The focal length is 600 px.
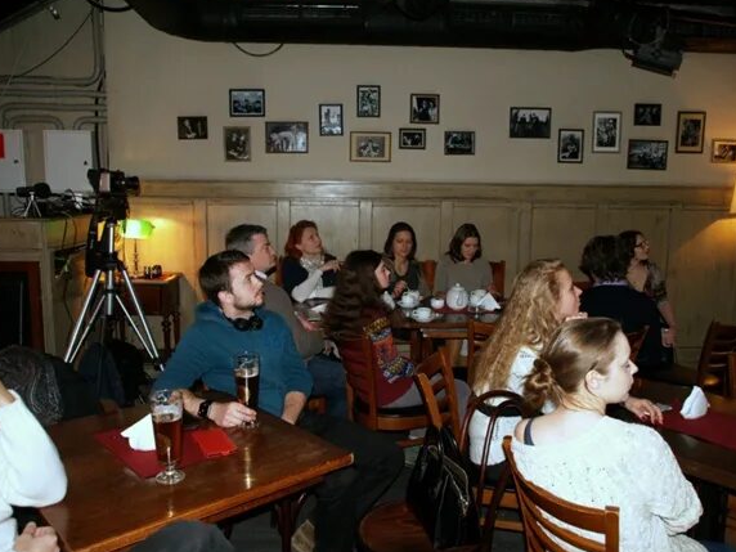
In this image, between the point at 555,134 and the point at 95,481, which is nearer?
the point at 95,481

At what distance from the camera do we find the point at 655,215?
18.1ft

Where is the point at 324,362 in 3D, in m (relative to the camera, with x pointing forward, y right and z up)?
(3.32, -0.24, -0.48)

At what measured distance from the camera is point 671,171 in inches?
217

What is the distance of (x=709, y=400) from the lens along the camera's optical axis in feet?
7.05

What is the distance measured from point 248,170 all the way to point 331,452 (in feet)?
13.5

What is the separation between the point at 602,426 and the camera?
1416mm

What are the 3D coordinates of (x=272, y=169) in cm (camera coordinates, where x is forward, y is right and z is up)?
(538, -86, 96)

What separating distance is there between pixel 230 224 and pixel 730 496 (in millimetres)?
4322

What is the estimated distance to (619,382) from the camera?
1.51 m

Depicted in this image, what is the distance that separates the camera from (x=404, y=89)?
5.33 metres

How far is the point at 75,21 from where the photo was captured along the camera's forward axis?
18.1 ft

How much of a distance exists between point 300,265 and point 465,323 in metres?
1.45

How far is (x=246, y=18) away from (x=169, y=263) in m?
2.24

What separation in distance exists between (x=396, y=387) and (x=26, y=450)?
175 centimetres

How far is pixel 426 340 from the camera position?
149 inches

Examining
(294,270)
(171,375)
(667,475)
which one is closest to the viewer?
(667,475)

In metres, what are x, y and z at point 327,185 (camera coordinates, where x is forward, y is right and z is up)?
(5.36, -0.36, 0.81)

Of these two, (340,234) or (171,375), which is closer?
(171,375)

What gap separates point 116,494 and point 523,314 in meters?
1.48

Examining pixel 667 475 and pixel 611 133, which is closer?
pixel 667 475

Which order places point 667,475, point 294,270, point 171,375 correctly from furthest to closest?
point 294,270 → point 171,375 → point 667,475

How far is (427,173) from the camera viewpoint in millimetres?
5448
